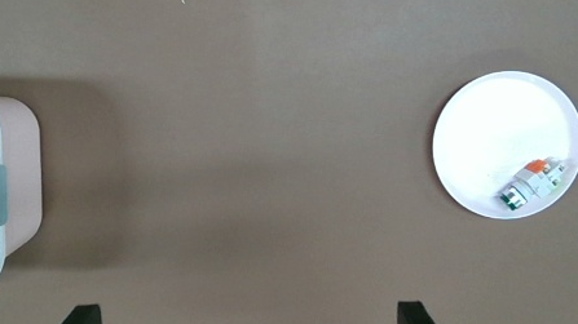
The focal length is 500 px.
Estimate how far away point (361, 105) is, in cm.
63.7
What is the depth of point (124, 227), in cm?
66.4
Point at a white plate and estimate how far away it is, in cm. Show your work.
Pixel: (508, 119)
Opposite edges: (508, 71), (508, 218)
Size in the image = 218 - 71 = 147 px
Physical size ≈ 18.4 cm
Distance = focal length × physical size / size in the image = 500 × 18.4 / 147 = 62.6 cm
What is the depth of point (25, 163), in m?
0.60
